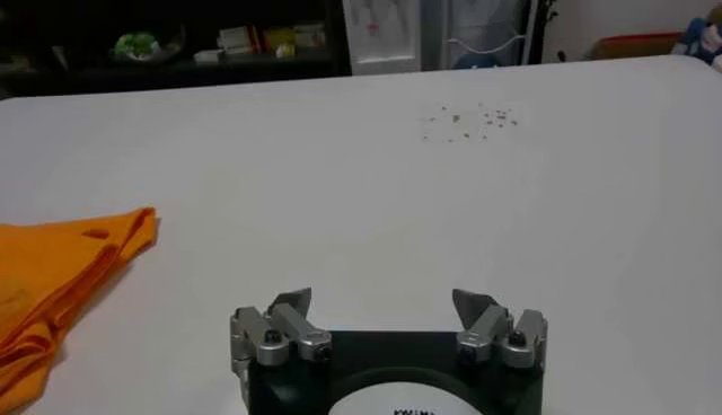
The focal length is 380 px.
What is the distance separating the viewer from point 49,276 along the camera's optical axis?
0.337 meters

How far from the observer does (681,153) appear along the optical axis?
0.374 m

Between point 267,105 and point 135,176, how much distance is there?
0.210m

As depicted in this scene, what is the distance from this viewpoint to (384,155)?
0.434 m

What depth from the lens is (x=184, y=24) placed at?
186.1cm

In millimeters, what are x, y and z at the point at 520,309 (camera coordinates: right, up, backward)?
(112, -71, -268)

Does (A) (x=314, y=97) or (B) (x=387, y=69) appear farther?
(B) (x=387, y=69)

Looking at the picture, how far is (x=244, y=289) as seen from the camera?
1.021 feet

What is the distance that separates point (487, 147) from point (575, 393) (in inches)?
10.60

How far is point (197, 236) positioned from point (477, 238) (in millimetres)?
266

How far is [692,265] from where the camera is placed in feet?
0.916

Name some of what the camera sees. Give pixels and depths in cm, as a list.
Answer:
- orange T-shirt [55, 282]: 33.0 cm

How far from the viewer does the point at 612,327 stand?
9.88 inches

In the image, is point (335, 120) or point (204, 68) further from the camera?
point (204, 68)

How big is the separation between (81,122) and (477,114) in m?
0.623

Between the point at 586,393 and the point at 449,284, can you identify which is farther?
the point at 449,284

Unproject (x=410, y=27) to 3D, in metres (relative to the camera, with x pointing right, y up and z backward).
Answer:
(0.177, 0.724, -1.464)

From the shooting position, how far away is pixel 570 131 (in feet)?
1.397
